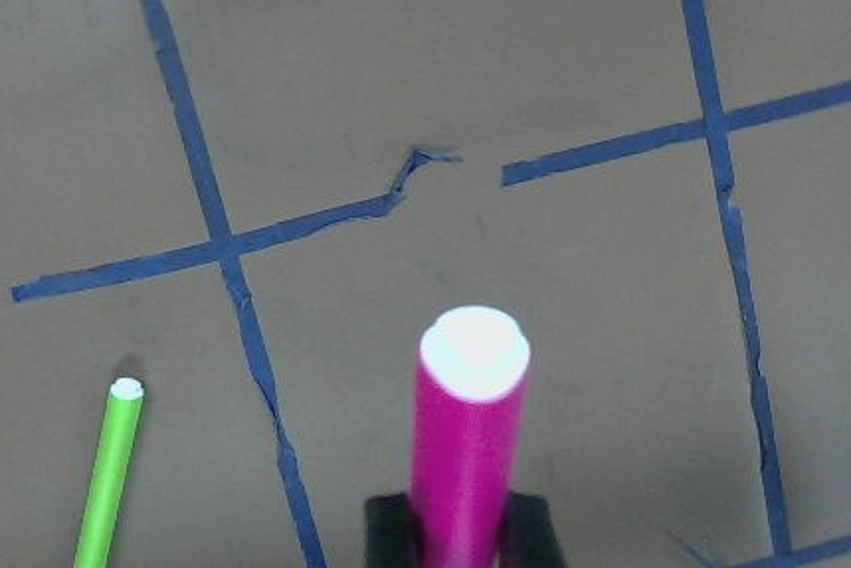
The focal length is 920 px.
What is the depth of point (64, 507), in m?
0.451
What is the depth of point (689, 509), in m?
0.474
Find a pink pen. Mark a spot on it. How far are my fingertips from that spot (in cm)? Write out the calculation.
Where the fingertips would meet: pixel (457, 564), depth ≈ 16.0 cm
Pink pen: pixel (473, 355), depth ≈ 12.6 cm
Forward = object depth - fingertip depth = 12.6 - 16.0 = -3.4 cm
Right of the fingertips ≈ 0.0 cm
Down from the fingertips ≈ -4.1 cm
Total distance = sqrt(forward^2 + right^2 + down^2) = sqrt((-3.4)^2 + 0.0^2 + (-4.1)^2) = 5.3 cm
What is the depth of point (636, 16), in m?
0.421
